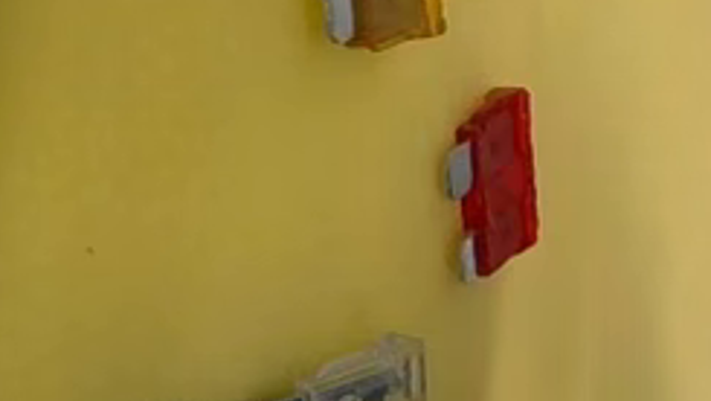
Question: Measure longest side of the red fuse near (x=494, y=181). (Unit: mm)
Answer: Best guess, 20 mm.

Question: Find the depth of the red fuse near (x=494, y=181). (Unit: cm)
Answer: 13 cm.

